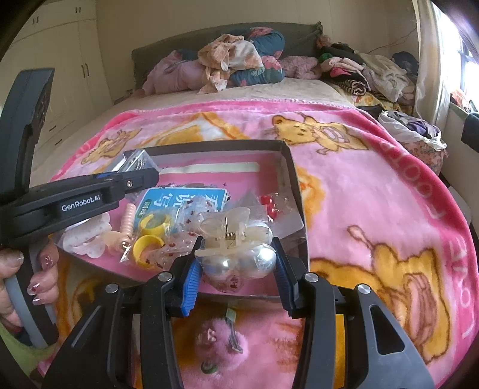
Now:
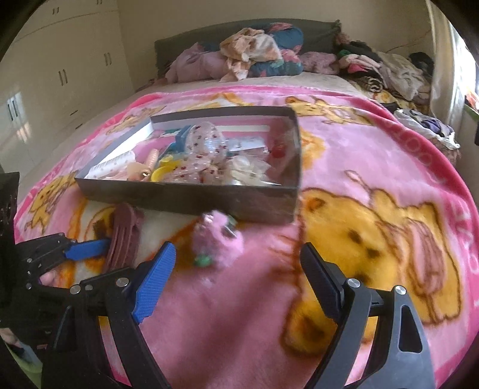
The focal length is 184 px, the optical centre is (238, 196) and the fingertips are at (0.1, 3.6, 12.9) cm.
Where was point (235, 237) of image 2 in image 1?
[240, 352]
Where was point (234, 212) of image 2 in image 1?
[233, 307]
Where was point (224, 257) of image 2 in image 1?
[232, 367]
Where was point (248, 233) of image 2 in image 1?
[249, 324]
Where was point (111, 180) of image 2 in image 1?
[89, 258]
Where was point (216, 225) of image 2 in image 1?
[220, 344]
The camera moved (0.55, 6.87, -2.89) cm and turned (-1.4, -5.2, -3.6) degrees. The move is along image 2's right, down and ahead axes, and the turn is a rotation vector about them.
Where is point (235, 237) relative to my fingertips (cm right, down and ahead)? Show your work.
Match in image 1: (240, 352)
Lens distortion: too large to triangulate
Depth by eye: about 11.5 cm
Right of the camera = (x - centre x) * depth / focal length = (235 - 238) * 11.5 / 184 = -0.2 cm
Down from the camera = (y - centre y) * depth / focal length = (237 - 196) * 11.5 / 184 = 2.6 cm
Offset = (right, down, depth) - fingertips = (-0.2, 2.6, 11.5) - (0.1, 3.6, 12.9) = (-0.3, -1.0, -1.4) cm
Between the fingers? maybe
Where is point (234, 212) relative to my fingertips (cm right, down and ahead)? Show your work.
Match in image 1: (233, 307)
Lens distortion: too large to triangulate
Depth by eye: about 15.3 cm
Right of the camera = (x - centre x) * depth / focal length = (234 - 238) * 15.3 / 184 = -0.3 cm
Down from the camera = (y - centre y) * depth / focal length = (212 - 196) * 15.3 / 184 = 1.3 cm
Offset = (right, down, depth) - fingertips = (-0.3, 1.3, 15.3) - (0.1, 3.6, 12.9) = (-0.4, -2.3, 2.4) cm
Between the fingers? no
